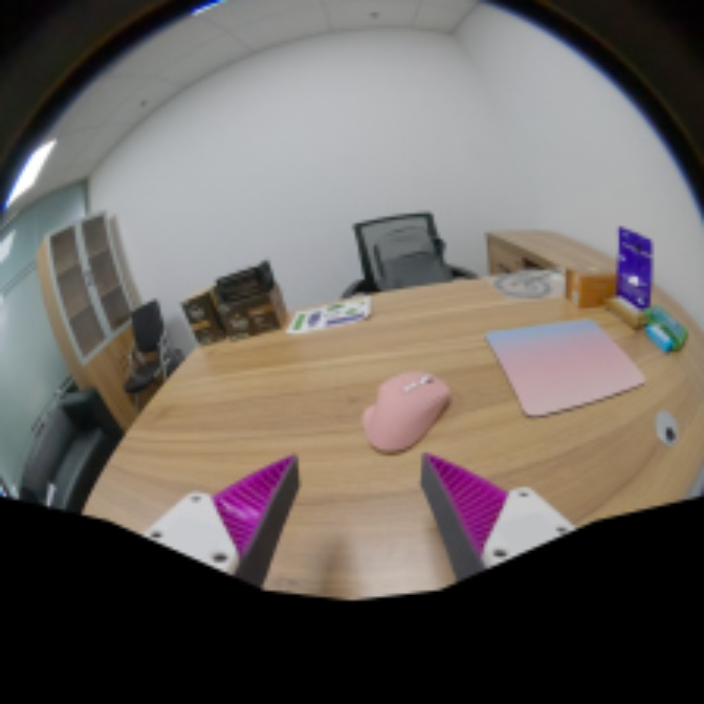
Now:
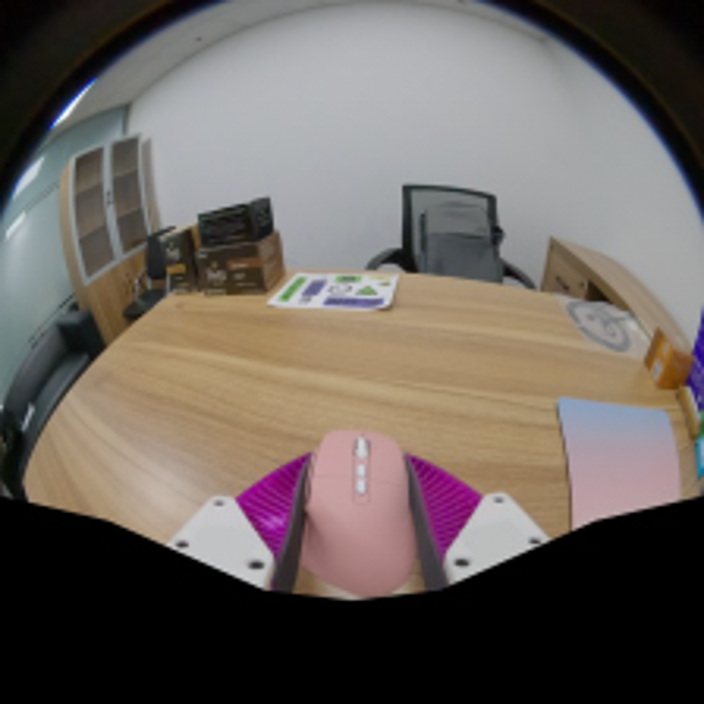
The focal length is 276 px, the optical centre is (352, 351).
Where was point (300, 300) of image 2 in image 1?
[308, 326]
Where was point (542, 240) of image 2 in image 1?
[481, 239]
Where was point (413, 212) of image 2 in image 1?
[367, 246]
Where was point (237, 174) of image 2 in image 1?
[205, 242]
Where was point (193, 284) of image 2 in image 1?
[217, 335]
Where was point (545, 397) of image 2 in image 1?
[478, 335]
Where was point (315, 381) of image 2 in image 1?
[339, 362]
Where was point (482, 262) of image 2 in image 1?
[432, 271]
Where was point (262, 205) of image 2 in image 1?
[264, 266]
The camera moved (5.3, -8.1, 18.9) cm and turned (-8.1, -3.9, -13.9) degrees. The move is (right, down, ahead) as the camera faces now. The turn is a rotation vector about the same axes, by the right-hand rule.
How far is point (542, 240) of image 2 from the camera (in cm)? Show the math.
Same point in image 1: (481, 239)
Lens distortion: too large to triangulate
Depth by eye ≈ 125.5 cm
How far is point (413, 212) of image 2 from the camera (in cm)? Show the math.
Same point in image 1: (367, 246)
Lens distortion: too large to triangulate
Depth by eye ≈ 104.2 cm
